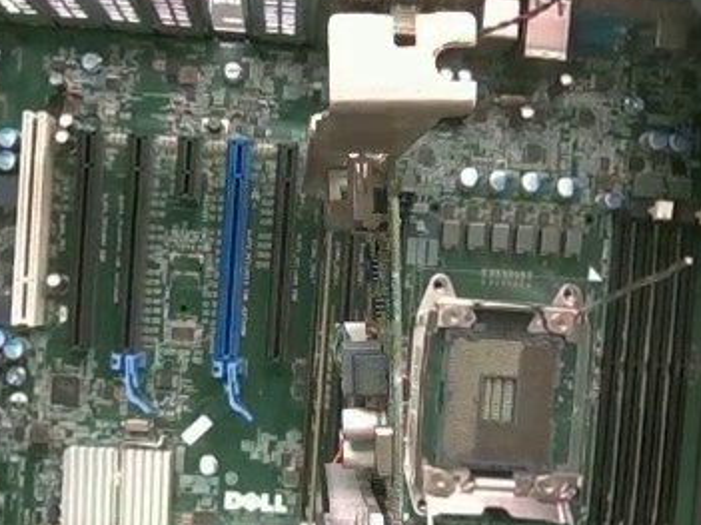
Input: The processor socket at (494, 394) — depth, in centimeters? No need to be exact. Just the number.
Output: 33
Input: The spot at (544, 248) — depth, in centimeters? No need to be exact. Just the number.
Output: 33
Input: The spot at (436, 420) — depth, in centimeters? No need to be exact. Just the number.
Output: 33
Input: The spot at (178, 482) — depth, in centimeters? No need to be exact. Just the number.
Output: 32
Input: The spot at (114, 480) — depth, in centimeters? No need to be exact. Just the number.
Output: 32
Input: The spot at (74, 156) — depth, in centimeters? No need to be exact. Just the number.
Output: 32
